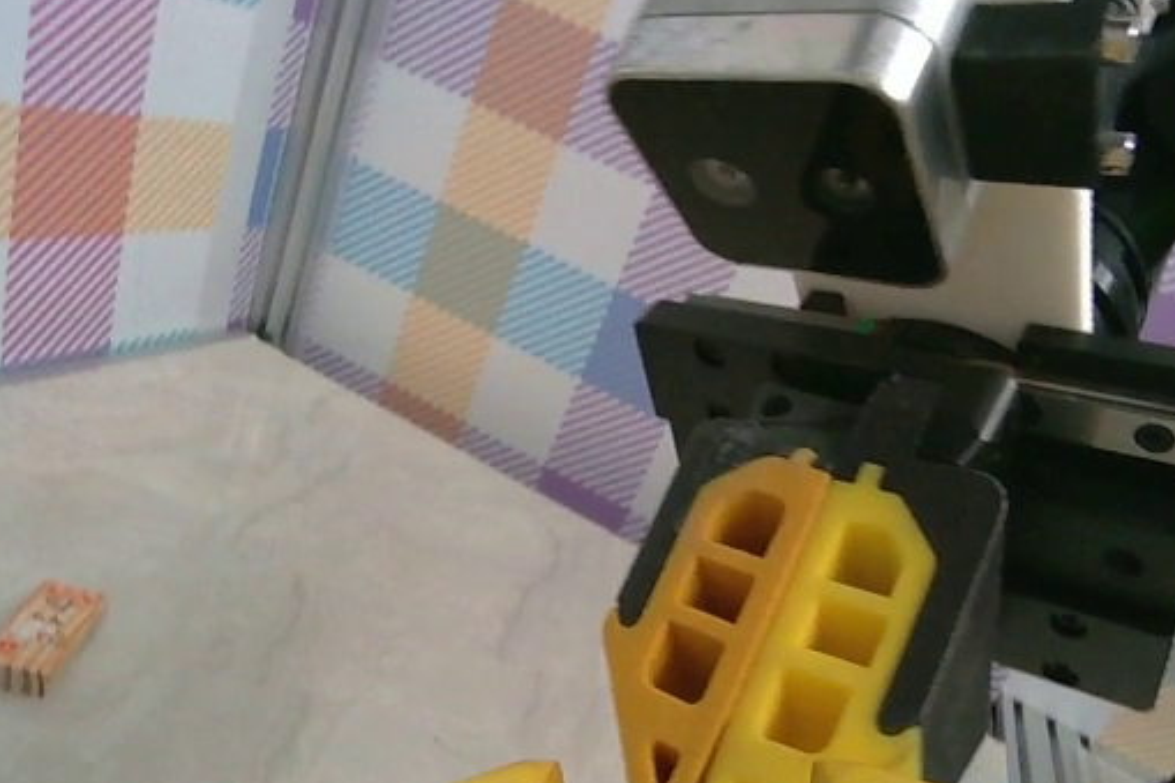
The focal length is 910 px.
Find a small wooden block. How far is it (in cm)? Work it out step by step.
Pixel: (58, 615)
Edges: (2, 686), (80, 589)
Size in the image = sqrt((80 - 2)^2 + (686 - 589)^2) = 124 px
True size ≈ 5.7 cm
Depth = focal length * true size / size in the image = 910 * 5.7 / 124 = 41.8 cm
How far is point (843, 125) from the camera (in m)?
0.10
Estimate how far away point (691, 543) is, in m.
0.14
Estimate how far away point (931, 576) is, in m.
0.13
